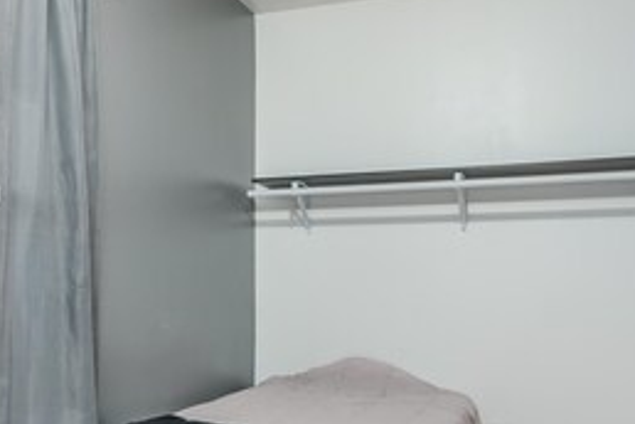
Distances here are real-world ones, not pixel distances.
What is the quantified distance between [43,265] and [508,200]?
2556 mm

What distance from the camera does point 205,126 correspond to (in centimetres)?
392

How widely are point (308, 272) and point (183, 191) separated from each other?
109cm

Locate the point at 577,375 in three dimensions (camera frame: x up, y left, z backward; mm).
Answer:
(-755, -1142, -4190)

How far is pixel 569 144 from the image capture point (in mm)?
4285

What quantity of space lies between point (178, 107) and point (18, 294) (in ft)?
4.91

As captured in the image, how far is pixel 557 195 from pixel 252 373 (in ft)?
5.54

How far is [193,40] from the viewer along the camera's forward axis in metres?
3.82

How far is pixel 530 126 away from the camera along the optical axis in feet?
14.2

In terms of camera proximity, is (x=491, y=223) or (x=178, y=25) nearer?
(x=178, y=25)

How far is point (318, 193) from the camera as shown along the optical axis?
438 centimetres

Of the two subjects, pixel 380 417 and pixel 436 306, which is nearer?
pixel 380 417

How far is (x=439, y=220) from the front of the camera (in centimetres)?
441

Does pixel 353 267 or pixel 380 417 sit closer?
pixel 380 417

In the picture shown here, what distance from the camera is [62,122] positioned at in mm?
2543

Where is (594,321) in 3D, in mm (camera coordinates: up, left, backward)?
(-508, -1210, -4203)

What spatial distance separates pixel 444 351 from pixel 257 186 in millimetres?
1232

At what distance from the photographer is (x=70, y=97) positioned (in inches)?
101

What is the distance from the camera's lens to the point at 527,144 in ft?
14.2

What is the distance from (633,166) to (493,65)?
2.60 feet

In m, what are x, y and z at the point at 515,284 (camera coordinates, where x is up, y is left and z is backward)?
(-0.35, -0.90, -4.31)
